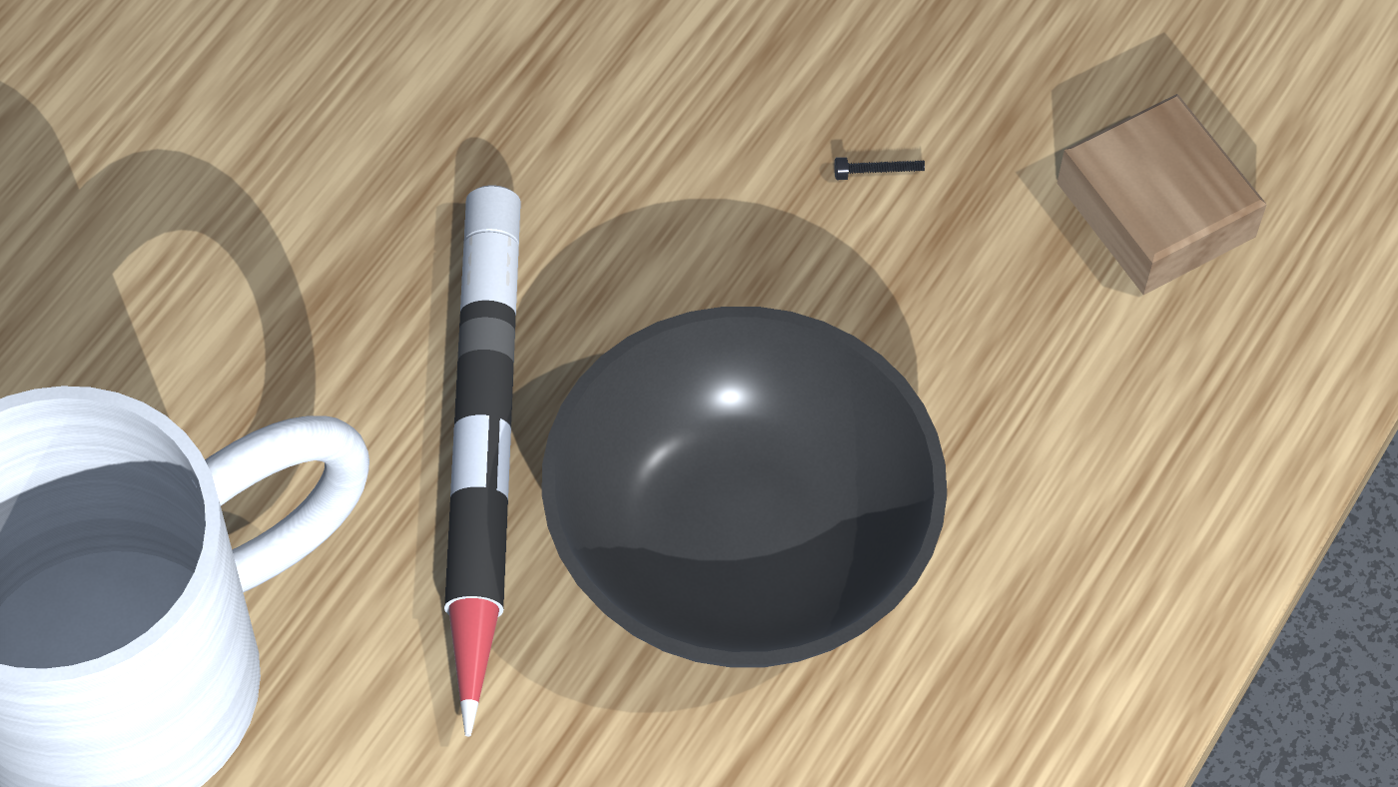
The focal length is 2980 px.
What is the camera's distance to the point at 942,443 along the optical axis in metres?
0.716

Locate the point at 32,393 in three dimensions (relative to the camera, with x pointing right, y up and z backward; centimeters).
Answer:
(-14.1, 0.0, -63.1)

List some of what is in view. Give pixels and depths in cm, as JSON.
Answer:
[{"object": "bowl", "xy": [744, 485], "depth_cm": 70.5}, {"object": "marker", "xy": [481, 435], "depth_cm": 69.9}]

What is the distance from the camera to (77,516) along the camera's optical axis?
67.7 cm

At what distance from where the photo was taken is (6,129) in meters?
0.756

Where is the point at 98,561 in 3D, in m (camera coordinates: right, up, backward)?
(-0.140, -0.039, -0.692)

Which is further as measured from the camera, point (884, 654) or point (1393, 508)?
point (1393, 508)

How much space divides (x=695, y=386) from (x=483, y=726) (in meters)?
0.096

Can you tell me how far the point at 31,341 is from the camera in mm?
726

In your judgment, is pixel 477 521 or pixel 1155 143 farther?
pixel 1155 143

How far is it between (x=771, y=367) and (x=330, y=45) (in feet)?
0.506

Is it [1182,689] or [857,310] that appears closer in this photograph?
[1182,689]

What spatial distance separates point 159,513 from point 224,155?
0.120 meters

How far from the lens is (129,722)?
62.4 centimetres

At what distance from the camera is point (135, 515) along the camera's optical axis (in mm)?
676

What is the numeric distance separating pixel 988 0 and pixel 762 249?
98mm

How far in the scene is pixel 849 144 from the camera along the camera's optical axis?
759mm

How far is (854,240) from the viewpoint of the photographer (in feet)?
2.443
